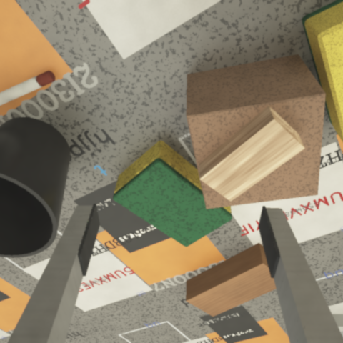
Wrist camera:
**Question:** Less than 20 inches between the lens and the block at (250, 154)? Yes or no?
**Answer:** yes

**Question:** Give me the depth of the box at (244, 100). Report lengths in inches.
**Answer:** 7.6

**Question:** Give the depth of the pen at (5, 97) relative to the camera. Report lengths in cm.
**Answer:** 25.0

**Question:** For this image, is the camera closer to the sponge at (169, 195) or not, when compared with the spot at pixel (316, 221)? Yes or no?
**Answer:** yes

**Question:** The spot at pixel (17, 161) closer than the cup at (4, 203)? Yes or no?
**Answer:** yes

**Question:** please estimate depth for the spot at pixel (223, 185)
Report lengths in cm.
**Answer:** 20.4

